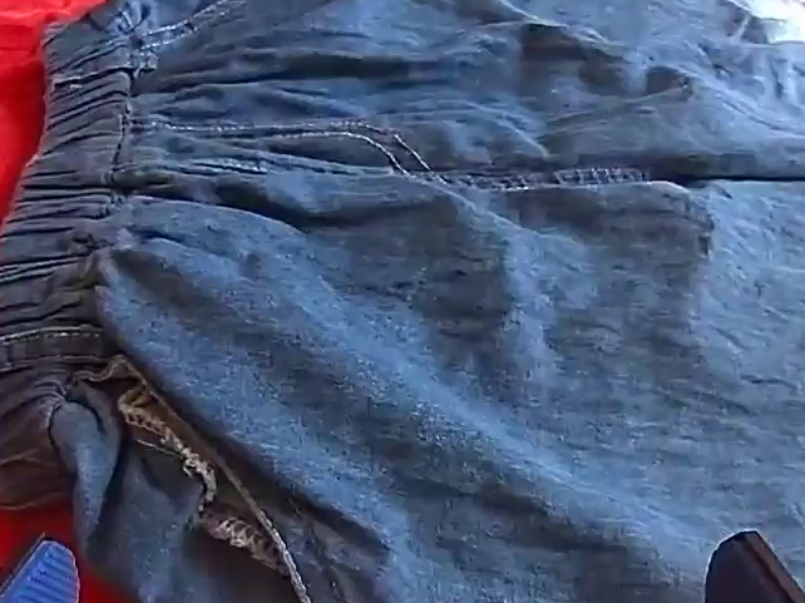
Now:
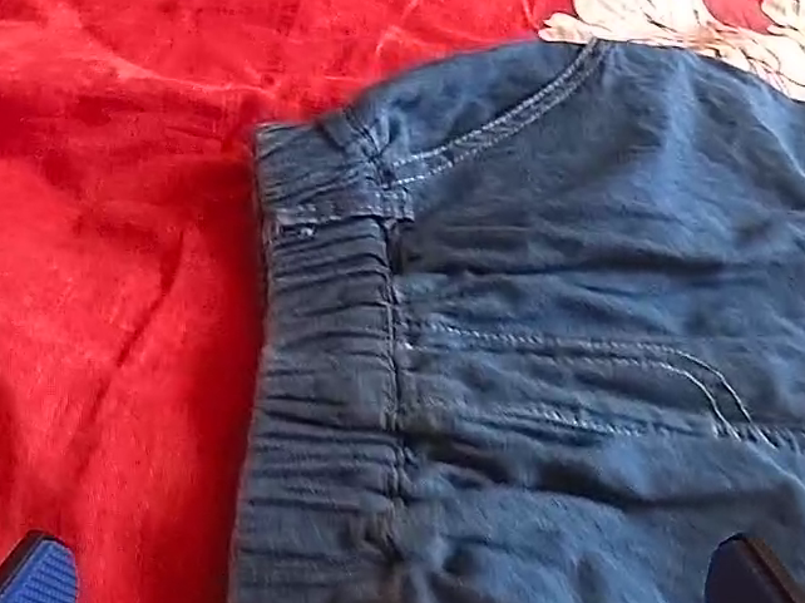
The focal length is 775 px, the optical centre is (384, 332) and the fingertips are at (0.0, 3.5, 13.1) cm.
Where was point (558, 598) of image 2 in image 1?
[214, 263]
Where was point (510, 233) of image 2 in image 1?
[220, 58]
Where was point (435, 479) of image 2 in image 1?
[132, 203]
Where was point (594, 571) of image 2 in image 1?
[260, 260]
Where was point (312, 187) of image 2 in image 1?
[80, 57]
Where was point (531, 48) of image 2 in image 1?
out of view
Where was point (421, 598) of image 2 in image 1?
[103, 264]
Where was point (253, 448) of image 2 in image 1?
[12, 209]
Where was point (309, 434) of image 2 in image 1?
[49, 194]
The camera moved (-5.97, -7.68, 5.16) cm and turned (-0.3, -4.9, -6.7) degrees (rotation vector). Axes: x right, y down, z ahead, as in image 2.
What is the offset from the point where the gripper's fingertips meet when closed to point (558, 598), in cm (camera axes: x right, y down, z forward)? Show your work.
In image 1: (214, 263)
Lens distortion: large, but it has little effect on this depth
With the camera's turn undone = (214, 263) rotated by (0.3, 4.9, 6.7) degrees = (291, 245)
Disparity in y = 245 - 598 = -353 px
Pixels from centre = 245 - 332 = -87 px
Depth = (focal length * move down - pixels from centre * move ahead) / disparity = (775 * (-7.68) - (-87) * 5.16) / (-353) = (-5952 - (-448.92)) / (-353) = -5503.08 / (-353) = 15.6 cm
Right of the camera ~ 3.7 cm
Down from the camera ~ 5.7 cm
From the fingertips = (right, down, depth) - fingertips = (3.7, 5.7, 15.6) - (0.0, 3.5, 13.1) = (3.7, 2.2, 2.5) cm
Would closing now pinch that exact spot? no
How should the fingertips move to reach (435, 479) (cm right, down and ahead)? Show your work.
In image 1: (132, 203)
Lens distortion: small
With the camera's turn undone = (132, 203) rotated by (0.3, 4.9, 6.7) degrees = (220, 178)
Disparity in y = 178 - 479 = -301 px
Pixels from centre = 178 - 332 = -154 px
Depth = (focal length * move down - pixels from centre * move ahead) / disparity = (775 * (-7.68) - (-154) * 5.16) / (-301) = (-5952 - (-794.64)) / (-301) = -5157.36 / (-301) = 17.1 cm
Right of the camera = (x - centre x) * depth / focal length = (435 - 384) * 17.1 / 775 = 1.1 cm
Down from the camera = (y - centre y) * depth / focal length = (479 - 332) * 17.1 / 775 = 3.2 cm
From the fingertips = (right, down, depth) - fingertips = (1.1, 3.2, 17.1) - (0.0, 3.5, 13.1) = (1.1, -0.3, 4.0) cm
Would closing now pinch that exact spot? no
